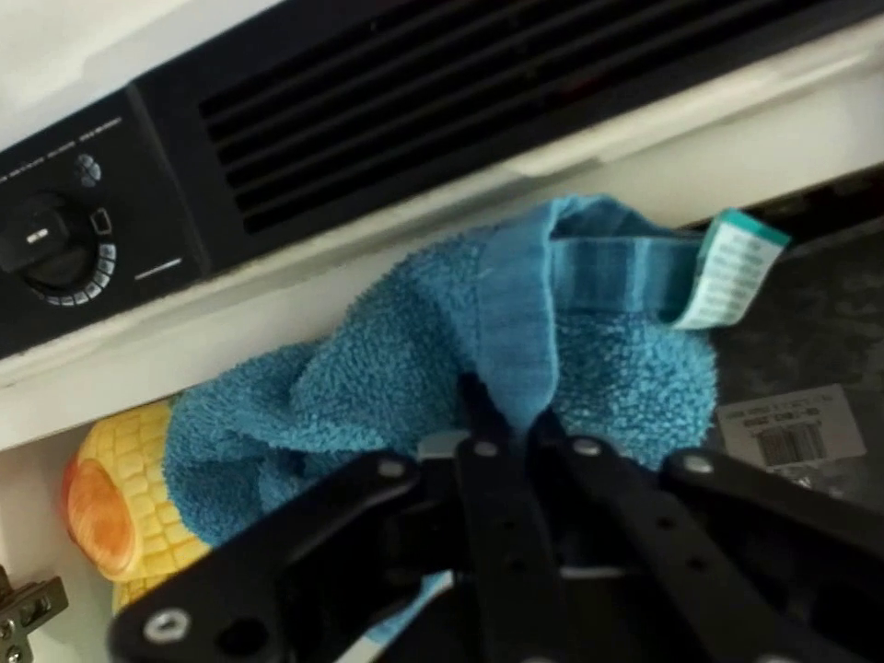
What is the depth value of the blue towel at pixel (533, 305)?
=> approximately 15 cm
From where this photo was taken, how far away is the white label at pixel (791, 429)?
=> approximately 29 cm
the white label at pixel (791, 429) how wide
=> approximately 3 cm
